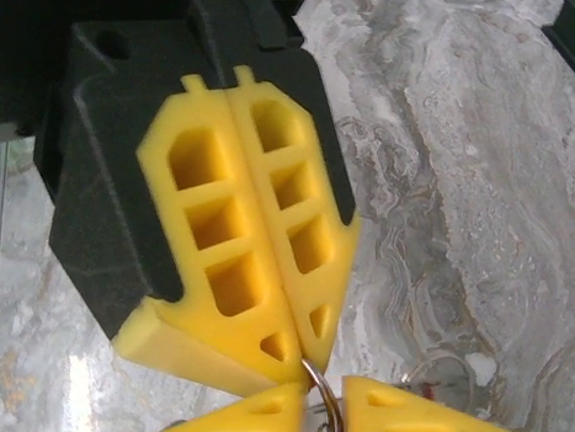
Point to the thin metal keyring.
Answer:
(330, 406)

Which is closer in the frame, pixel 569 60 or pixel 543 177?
pixel 543 177

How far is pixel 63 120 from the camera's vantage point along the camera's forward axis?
10.2cm

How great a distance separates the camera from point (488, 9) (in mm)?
490

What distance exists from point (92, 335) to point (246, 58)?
268 mm

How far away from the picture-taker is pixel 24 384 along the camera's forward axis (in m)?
0.295

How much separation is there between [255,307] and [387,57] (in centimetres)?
41.2

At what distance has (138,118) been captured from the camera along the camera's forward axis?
3.10 inches

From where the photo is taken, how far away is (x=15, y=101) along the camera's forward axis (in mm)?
99

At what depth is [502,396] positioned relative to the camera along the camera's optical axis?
0.914 feet

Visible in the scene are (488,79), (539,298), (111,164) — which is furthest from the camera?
(488,79)

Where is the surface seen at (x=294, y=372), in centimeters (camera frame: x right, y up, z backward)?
(0.2, -3.0, -9.3)

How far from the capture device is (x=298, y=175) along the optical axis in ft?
0.329

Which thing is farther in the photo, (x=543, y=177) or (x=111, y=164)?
(x=543, y=177)

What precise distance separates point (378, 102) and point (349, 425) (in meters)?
0.374

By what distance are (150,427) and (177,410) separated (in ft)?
0.056

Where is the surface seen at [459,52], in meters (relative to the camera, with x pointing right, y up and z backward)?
(0.166, 0.158, -0.452)

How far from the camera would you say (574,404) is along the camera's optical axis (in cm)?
27.4
